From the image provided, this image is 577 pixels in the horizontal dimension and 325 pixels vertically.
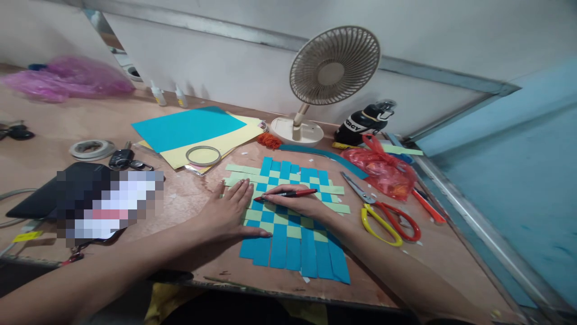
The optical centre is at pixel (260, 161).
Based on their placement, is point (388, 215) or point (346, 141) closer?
point (388, 215)

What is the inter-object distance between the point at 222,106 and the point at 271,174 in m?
0.442

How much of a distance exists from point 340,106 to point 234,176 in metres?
0.528

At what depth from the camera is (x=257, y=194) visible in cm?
33.4

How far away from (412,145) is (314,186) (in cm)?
63.1

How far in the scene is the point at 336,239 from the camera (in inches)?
11.30

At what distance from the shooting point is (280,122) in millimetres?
501

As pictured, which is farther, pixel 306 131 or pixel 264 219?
pixel 306 131

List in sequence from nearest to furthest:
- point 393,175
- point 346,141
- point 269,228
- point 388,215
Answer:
point 269,228 → point 388,215 → point 393,175 → point 346,141

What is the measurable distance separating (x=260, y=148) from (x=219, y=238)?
1.042ft

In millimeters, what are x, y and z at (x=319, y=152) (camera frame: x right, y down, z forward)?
(195, -38, 463)

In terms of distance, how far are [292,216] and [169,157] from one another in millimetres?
349

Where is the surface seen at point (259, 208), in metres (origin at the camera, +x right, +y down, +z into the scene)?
(-0.001, 0.138, 0.313)

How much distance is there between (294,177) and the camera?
38.5cm

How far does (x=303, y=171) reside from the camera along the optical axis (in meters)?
0.406

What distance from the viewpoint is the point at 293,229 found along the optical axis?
292 mm

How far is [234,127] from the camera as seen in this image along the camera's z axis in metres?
0.495

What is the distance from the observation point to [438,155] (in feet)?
2.106

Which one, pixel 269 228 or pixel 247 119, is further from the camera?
pixel 247 119

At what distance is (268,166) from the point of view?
397 millimetres

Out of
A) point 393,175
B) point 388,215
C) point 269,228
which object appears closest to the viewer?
point 269,228

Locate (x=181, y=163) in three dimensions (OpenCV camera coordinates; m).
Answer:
(-0.196, 0.007, 0.354)

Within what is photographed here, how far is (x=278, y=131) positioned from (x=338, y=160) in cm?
23.0
